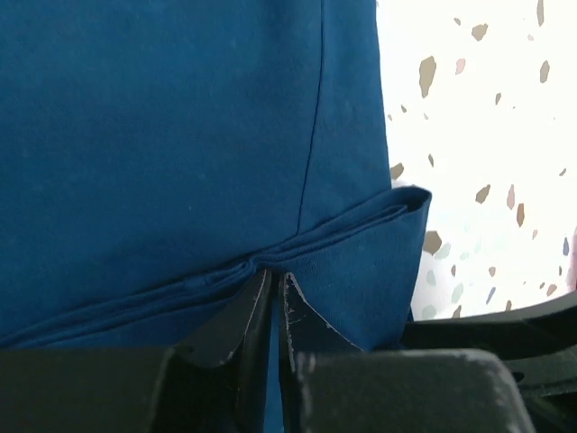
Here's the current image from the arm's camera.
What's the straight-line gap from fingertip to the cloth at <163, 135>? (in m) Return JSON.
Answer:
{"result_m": 0.071}
